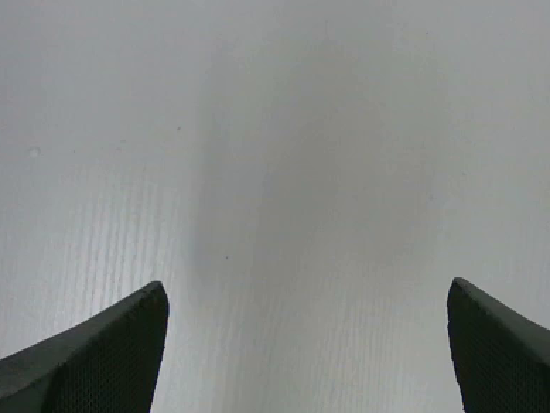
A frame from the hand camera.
<question>Estimate depth: the point at [78, 166]. (in cm) Number only.</question>
<answer>31.2</answer>
<question>Estimate depth: the point at [181, 391]. (in cm) Number only.</question>
<answer>31.4</answer>
<question>Estimate depth: the point at [132, 251]. (in cm) Number only.</question>
<answer>31.4</answer>
<question>Estimate depth: the point at [245, 84]. (in cm) Number only.</question>
<answer>32.5</answer>
<question>Estimate depth: the point at [69, 392]. (in cm) Number only.</question>
<answer>9.2</answer>
<question>Estimate depth: the point at [426, 321]. (in cm) Number only.</question>
<answer>33.3</answer>
<question>I need the actual distance from the point at [69, 392] to the point at [132, 251], not the on-screen one. (in cm) Number only.</question>
<answer>22.7</answer>
<question>Measure the point at [426, 321] to the point at [245, 84], straight line. (in cm) Number only.</question>
<answer>17.9</answer>
